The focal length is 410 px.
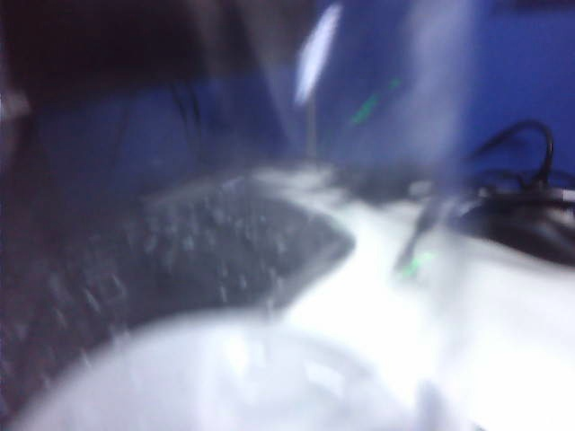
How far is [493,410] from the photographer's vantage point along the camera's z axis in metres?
0.202

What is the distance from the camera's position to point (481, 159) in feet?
1.708

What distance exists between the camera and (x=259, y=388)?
0.215 meters

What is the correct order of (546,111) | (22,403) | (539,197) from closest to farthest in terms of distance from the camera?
(22,403)
(539,197)
(546,111)

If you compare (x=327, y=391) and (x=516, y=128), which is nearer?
(x=327, y=391)

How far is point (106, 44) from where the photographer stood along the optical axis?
26.0 centimetres

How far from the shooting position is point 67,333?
22.8 centimetres

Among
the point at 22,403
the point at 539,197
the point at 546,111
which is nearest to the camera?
the point at 22,403

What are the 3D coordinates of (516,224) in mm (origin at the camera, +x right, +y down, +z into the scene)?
(171, 6, 317)

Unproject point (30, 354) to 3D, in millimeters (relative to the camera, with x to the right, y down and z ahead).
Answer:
(-139, 72, 215)

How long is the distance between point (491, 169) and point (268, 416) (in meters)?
0.434

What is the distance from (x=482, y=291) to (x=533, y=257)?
0.065 m

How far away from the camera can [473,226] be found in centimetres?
34.8

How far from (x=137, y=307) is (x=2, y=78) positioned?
14.6cm

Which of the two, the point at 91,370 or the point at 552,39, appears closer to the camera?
the point at 91,370

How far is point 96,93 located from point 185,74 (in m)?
0.076

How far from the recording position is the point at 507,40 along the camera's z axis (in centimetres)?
45.5

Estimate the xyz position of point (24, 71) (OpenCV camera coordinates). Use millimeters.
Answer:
(-150, -81, 226)

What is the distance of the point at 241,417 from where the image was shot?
0.201m

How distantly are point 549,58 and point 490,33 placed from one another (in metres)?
0.070

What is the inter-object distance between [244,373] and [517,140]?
427 millimetres

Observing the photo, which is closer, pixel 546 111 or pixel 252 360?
pixel 252 360

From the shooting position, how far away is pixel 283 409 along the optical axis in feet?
0.672
